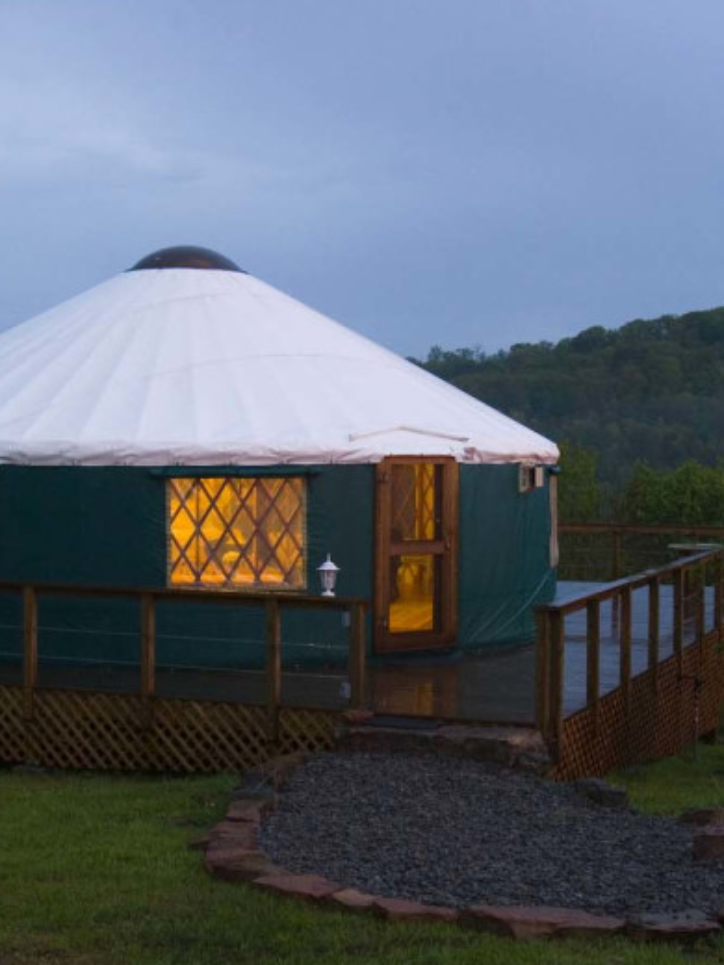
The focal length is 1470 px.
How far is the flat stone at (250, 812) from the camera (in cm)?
485.5
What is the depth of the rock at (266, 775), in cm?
539.1
